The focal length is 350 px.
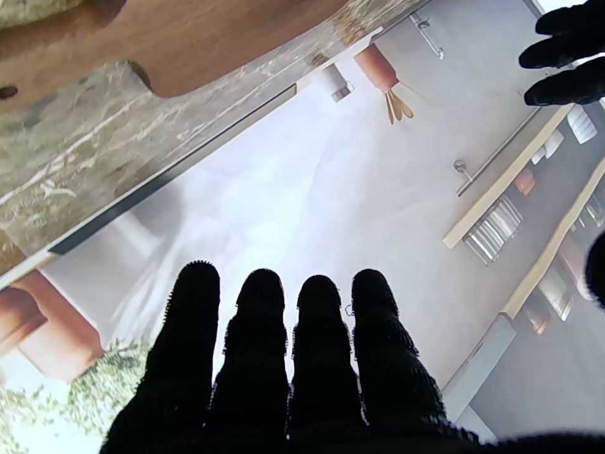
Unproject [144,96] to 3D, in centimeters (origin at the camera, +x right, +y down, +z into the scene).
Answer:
(-12.8, -10.6, 29.0)

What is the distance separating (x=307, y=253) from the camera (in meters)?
0.631

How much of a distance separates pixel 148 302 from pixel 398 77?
0.642 meters

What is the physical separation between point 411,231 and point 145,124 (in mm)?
509

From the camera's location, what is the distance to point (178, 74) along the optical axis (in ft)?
0.900

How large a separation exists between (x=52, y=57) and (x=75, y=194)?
26.8 cm

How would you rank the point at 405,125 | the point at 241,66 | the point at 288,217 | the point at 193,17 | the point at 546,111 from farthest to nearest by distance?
the point at 546,111
the point at 405,125
the point at 288,217
the point at 241,66
the point at 193,17

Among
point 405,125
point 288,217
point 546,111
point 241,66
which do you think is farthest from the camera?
point 546,111

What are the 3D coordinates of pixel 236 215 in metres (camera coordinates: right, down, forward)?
(-0.114, -0.021, 0.613)

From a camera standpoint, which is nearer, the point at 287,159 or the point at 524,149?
the point at 287,159

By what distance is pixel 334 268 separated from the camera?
2.093 ft

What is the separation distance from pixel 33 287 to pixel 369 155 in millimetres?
587

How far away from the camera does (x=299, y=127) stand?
2.181ft

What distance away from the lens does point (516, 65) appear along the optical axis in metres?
0.788

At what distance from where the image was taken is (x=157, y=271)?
56.3 cm

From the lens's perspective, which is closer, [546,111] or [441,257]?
[441,257]

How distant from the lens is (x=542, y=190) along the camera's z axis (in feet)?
2.464

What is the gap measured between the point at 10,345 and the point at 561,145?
3.663 feet

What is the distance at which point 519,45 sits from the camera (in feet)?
2.622

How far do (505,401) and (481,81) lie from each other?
2.285 ft

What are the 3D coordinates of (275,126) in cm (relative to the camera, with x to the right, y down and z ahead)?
(-5.0, -19.0, 65.5)

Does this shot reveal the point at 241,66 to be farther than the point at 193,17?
Yes

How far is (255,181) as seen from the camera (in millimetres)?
631
